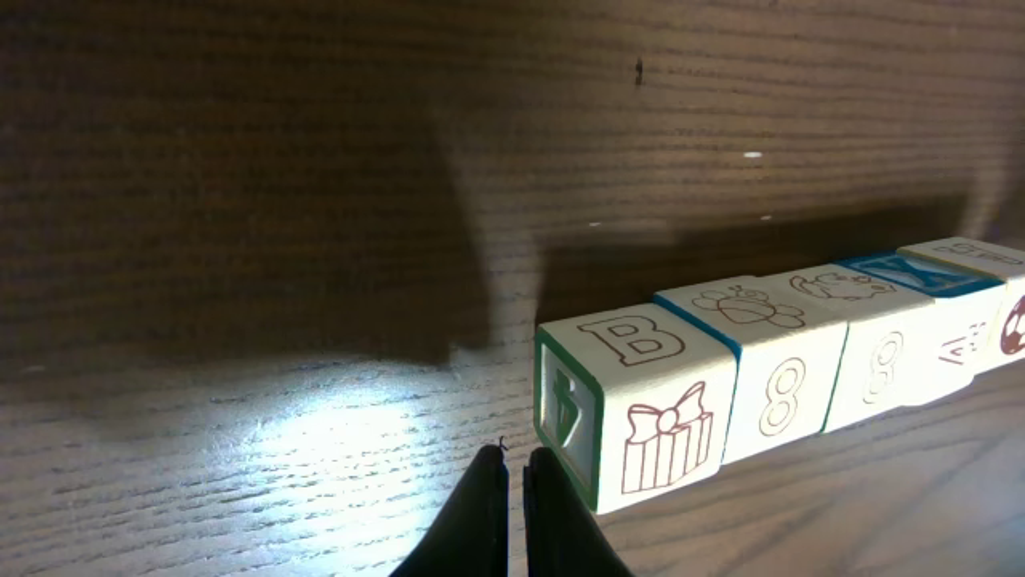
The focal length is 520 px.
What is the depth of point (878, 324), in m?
0.11
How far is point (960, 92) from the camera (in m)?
0.15
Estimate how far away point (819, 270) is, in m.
0.14
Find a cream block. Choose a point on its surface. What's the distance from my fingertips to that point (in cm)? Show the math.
Where the fingertips would meet: pixel (510, 474), depth ≈ 9.5 cm
Cream block: pixel (785, 335), depth ≈ 10.4 cm
Ahead = object depth - fingertip depth = 10.4 - 9.5 = 0.9 cm
Right of the fingertips ≈ 5.5 cm
Down from the fingertips ≈ -2.5 cm
Total distance = √(ahead² + right² + down²) = √(0.9² + 5.5² + (-2.5)²) = 6.1 cm
